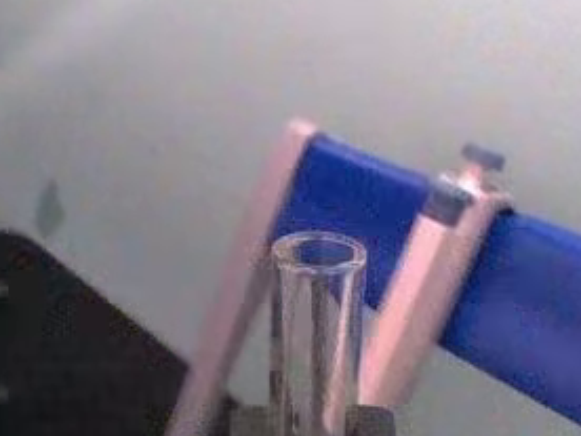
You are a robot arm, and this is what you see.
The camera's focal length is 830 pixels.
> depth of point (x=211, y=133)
It's roughly 689 millimetres from the lens.
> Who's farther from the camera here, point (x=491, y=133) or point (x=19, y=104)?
It would be point (x=19, y=104).
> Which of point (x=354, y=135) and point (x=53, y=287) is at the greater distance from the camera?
Point (x=53, y=287) sits farther back.
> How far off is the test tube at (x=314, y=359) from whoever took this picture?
138 millimetres from the camera.
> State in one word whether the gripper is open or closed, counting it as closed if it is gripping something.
Closed
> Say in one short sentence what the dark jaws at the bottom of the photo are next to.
The dark jaws are on either side of a clear glass tube.
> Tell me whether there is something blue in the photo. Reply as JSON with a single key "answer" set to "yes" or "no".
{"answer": "yes"}
